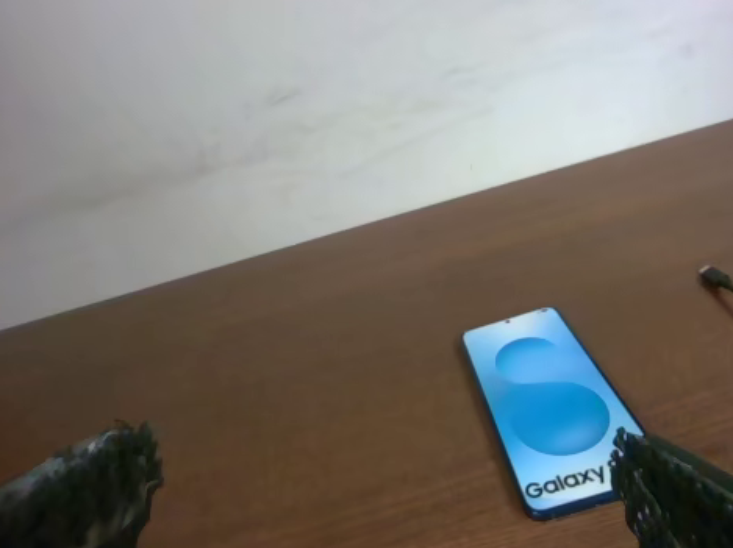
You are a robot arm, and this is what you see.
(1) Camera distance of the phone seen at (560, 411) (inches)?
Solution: roughly 11.8 in
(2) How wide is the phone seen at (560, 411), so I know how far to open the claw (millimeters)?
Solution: roughly 74 mm
